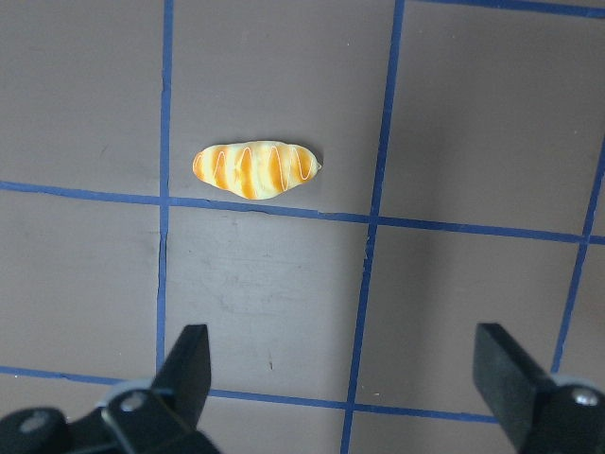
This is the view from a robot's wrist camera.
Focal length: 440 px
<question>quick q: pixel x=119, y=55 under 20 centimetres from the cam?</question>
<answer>No</answer>
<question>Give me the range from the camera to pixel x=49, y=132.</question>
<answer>About 49.0 centimetres</answer>
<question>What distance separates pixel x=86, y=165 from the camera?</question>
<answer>About 49.7 centimetres</answer>
